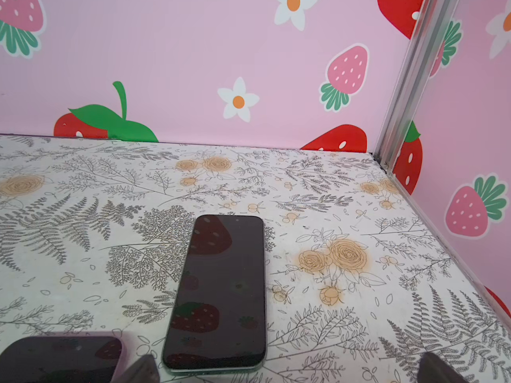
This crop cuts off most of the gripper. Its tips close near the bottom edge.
fingertip plane to the phone at x=214, y=340: 7.0 cm
the phone at x=214, y=340 L-R distance from jaws: 5.3 cm left
